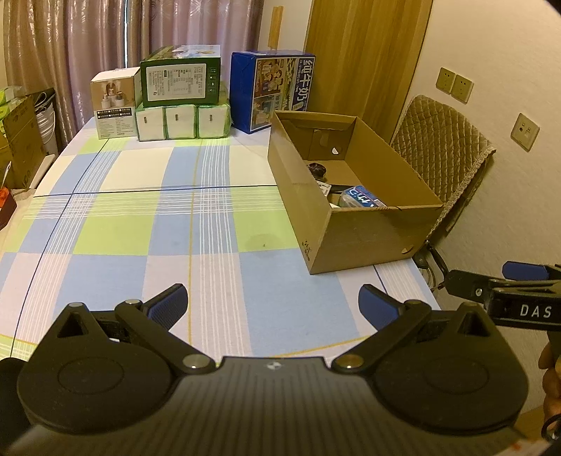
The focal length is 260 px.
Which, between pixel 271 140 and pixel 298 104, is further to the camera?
pixel 298 104

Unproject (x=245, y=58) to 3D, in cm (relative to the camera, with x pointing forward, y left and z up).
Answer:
(57.0, 7.1, 41.7)

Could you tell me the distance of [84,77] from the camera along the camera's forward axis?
1135 millimetres

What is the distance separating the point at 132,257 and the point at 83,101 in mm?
1576

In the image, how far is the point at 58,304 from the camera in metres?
0.279

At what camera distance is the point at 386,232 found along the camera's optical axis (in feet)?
1.173

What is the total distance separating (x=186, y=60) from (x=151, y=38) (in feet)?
3.527

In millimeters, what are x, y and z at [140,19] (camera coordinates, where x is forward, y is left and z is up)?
(1009, 765, 1165)

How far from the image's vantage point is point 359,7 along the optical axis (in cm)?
63.6

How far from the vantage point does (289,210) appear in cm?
47.6

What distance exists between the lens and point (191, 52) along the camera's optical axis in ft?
1.817

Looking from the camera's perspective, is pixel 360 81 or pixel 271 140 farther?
pixel 360 81

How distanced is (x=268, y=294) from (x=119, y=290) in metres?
0.217

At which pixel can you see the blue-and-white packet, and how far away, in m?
[363, 198], 0.444 m

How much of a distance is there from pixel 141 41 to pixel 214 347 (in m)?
1.625

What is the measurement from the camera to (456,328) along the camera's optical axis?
0.210ft

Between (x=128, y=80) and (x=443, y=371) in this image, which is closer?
(x=443, y=371)

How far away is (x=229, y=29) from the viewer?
1246mm
